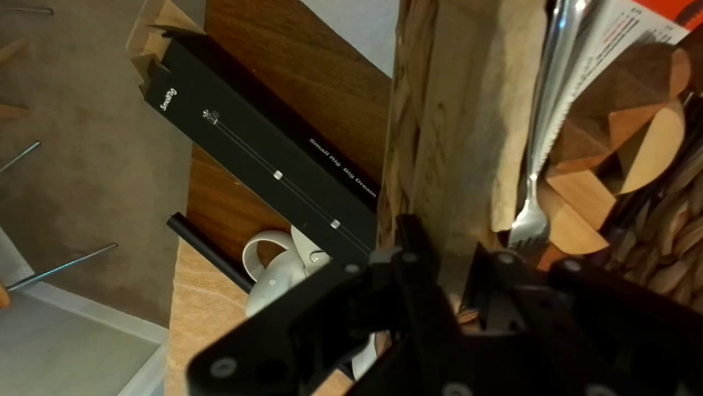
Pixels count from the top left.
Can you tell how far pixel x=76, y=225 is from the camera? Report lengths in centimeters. 173.4 centimeters
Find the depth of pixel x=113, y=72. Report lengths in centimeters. 133.5 centimeters
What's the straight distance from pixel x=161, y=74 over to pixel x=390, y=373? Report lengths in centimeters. 44.0 centimeters
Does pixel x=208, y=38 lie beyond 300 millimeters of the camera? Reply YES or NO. YES
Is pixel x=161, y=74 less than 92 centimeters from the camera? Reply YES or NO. YES
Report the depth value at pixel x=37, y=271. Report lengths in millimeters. 1951 millimeters
